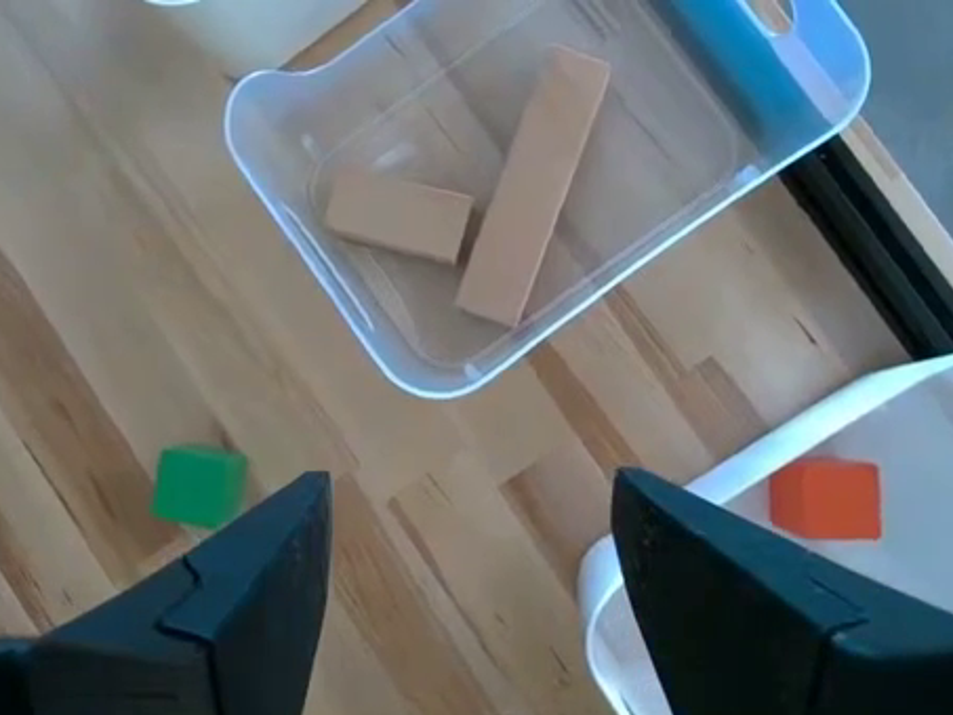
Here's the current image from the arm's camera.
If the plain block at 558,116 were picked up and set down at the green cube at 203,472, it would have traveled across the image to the left.
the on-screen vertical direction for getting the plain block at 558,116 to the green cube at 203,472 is down
